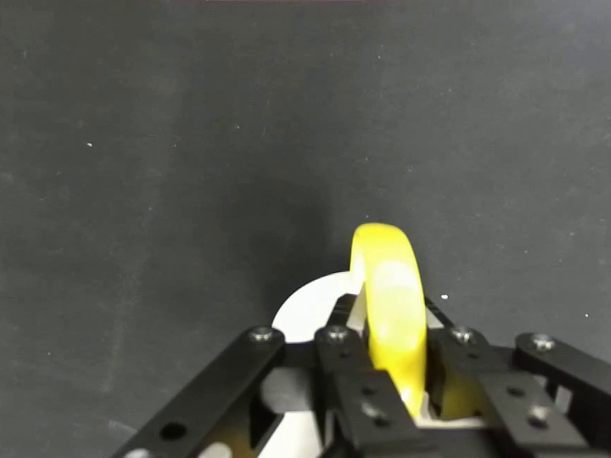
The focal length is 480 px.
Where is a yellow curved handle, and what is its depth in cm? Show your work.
Pixel: (382, 258)
Opposite edges: (368, 325), (425, 312)
Apparent size = √((425 - 368)² + (325 - 312)²) = 58 px
Real size ≈ 1.7 cm
Distance from the camera = focal length · real size / apparent size = 480 · 1.7 / 58 = 14.1 cm
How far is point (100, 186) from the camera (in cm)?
22.2
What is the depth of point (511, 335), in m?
0.242
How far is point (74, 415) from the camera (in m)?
0.280
